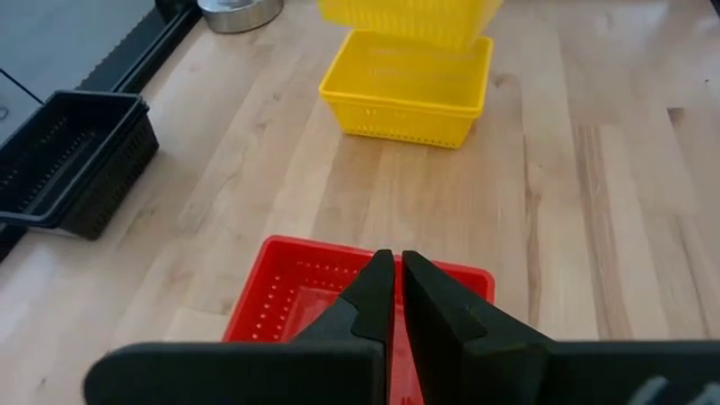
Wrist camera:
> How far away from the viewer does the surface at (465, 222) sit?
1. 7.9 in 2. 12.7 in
2
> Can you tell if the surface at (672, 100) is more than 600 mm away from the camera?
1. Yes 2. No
2
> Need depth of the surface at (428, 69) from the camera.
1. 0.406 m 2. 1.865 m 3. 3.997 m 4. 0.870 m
1
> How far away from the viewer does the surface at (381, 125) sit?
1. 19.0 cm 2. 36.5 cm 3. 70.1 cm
2
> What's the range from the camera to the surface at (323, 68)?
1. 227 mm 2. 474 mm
2
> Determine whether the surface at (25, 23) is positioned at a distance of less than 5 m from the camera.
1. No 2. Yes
2
